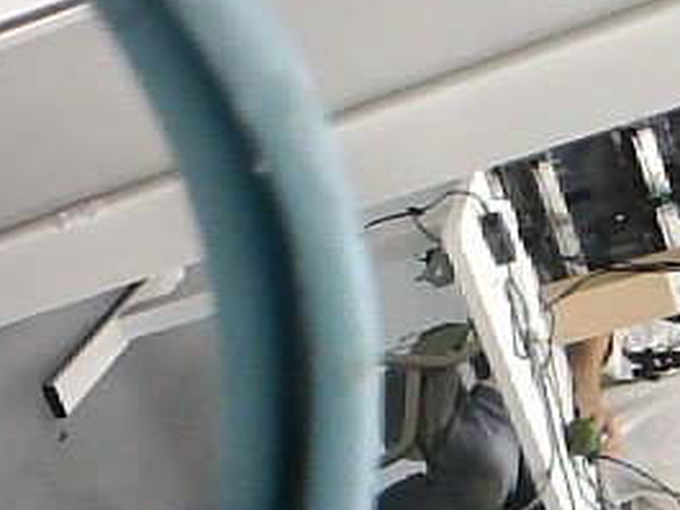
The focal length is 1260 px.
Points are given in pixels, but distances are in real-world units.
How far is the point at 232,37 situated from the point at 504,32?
1.276 metres

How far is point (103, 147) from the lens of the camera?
4.756ft

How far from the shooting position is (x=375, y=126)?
1.374 metres

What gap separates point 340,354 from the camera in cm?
8.1

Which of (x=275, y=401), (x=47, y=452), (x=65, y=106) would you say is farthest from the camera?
(x=47, y=452)

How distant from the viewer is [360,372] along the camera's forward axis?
8.3cm

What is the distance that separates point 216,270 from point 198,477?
2344 millimetres

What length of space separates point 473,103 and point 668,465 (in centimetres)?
98.6

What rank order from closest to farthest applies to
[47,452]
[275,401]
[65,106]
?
[275,401]
[65,106]
[47,452]

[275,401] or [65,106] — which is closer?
[275,401]

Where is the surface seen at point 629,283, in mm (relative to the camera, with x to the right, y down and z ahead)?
(458, 45, 2038)

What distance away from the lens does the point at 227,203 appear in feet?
0.264

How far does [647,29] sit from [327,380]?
1.274 metres

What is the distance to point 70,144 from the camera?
1.453 m

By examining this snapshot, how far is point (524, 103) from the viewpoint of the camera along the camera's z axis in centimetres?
134.3

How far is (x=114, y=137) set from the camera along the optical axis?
1.441 m

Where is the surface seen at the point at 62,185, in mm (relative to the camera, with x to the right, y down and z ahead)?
(-326, -82, 1477)

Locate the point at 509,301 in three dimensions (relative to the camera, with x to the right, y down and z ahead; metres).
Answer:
(0.239, 0.066, 1.804)

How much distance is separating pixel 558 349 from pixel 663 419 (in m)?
0.210

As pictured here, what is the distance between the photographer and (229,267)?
3.24 inches

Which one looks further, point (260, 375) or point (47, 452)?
point (47, 452)

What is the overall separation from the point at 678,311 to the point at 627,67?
803 millimetres
